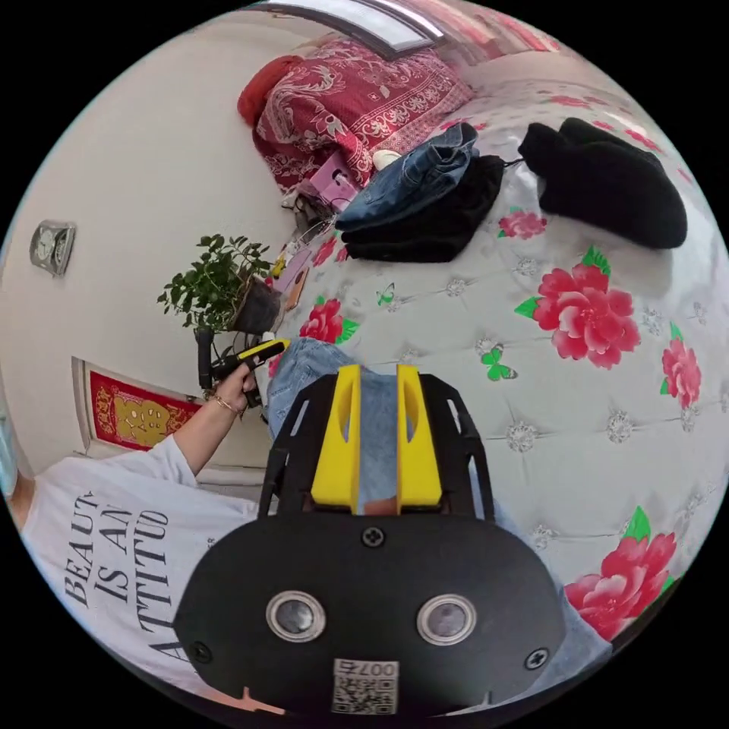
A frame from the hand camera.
**Question:** dist the surface at 414,351 to the surface at 497,406?
**Answer:** Somewhere around 0.192 m.

**Question:** Depth reading at the surface at 484,338?
**Answer:** I'd say 0.322 m.

**Question:** Find the depth of the surface at 257,194.
**Answer:** Looks like 1.053 m.

**Question:** what depth is the surface at 474,195 at
**Answer:** Estimated at 0.343 m.

**Question:** Which one is deeper in the image, the surface at 540,399 or the surface at 497,406?
**Answer:** It's the surface at 497,406.

